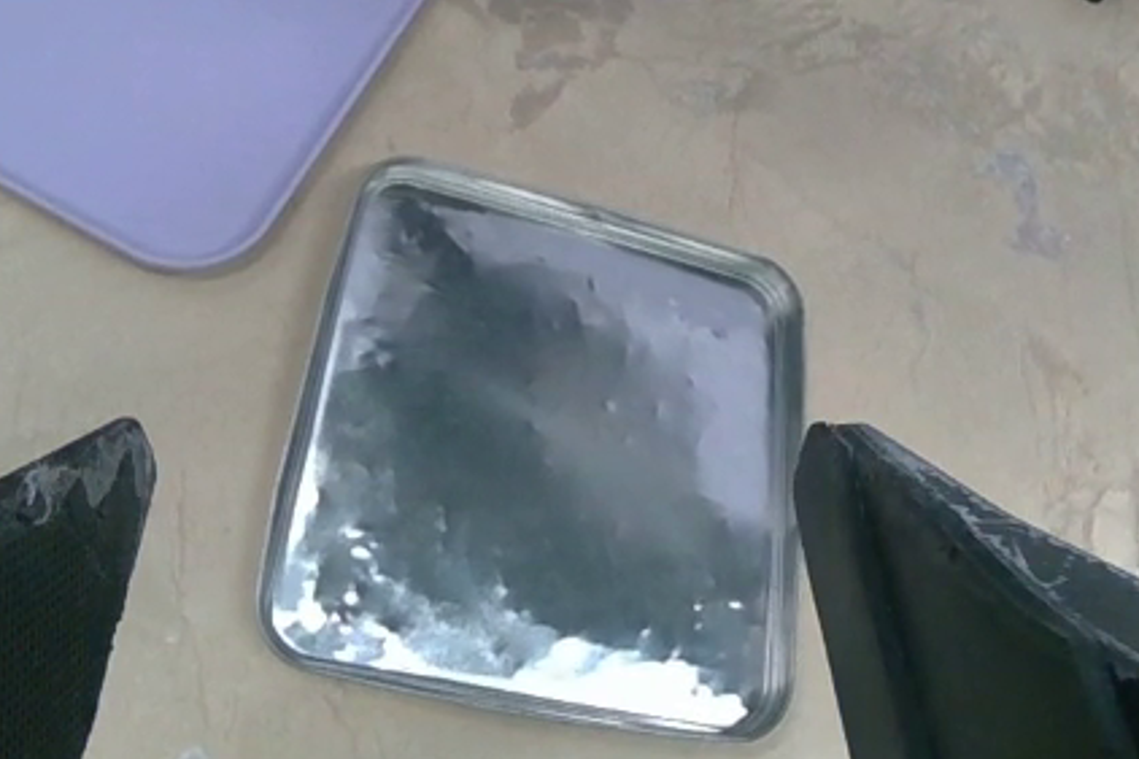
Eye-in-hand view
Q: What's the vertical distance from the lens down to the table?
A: The camera is at 401 millimetres.
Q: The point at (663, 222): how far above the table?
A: It's 0 millimetres up.
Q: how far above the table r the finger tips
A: I'd estimate 260 millimetres.
